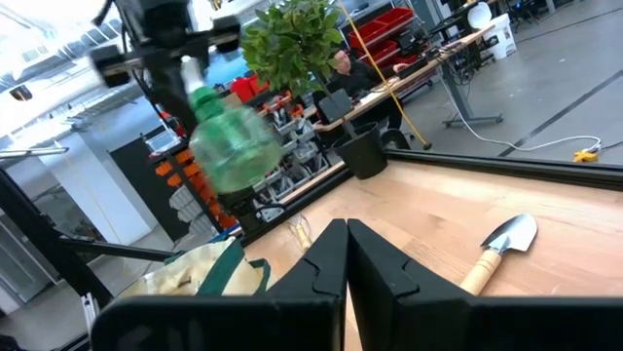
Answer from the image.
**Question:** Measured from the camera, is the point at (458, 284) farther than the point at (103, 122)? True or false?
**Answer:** false

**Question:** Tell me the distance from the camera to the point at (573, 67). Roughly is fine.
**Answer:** 10 feet

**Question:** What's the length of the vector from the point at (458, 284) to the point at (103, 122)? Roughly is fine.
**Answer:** 17 feet

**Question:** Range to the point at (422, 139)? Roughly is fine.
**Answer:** 12 feet

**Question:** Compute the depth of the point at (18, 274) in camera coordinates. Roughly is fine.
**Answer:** 15 feet

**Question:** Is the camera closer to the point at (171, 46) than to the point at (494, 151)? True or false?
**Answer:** true

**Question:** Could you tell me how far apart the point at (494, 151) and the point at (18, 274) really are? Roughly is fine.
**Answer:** 21 feet

